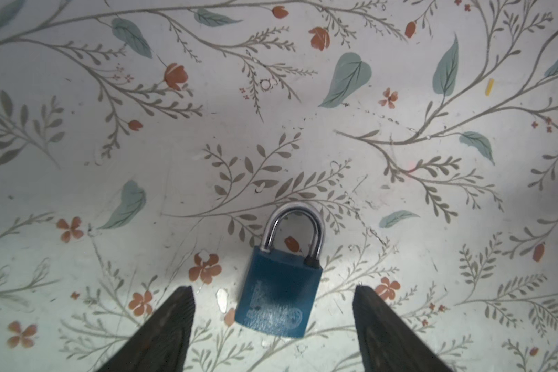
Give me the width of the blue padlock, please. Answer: ~1.4 in
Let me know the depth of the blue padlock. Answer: ~4.5 in
